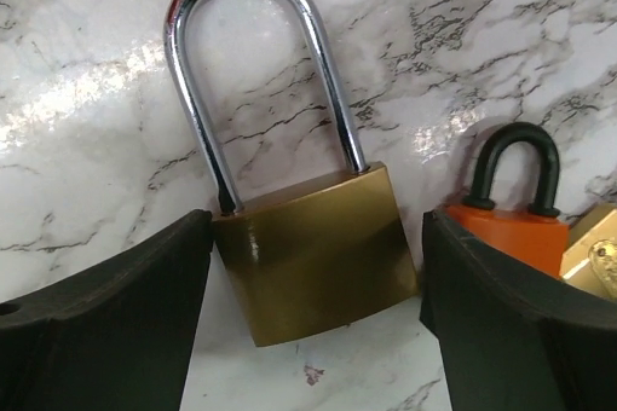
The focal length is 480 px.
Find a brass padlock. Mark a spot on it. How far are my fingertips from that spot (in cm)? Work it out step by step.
Where the fingertips would meet: at (316, 220), depth ~ 14.9 cm
Brass padlock: at (316, 256), depth ~ 14.4 cm
Ahead = object depth - fingertip depth = 14.4 - 14.9 = -0.5 cm
Right of the fingertips ~ 0.0 cm
Down from the fingertips ~ 1.0 cm
Straight-line distance = sqrt(ahead**2 + right**2 + down**2) = sqrt((-0.5)**2 + 0.0**2 + 1.0**2) = 1.1 cm
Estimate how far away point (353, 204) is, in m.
0.143
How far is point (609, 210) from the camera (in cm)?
16.7
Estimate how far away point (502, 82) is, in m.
0.159
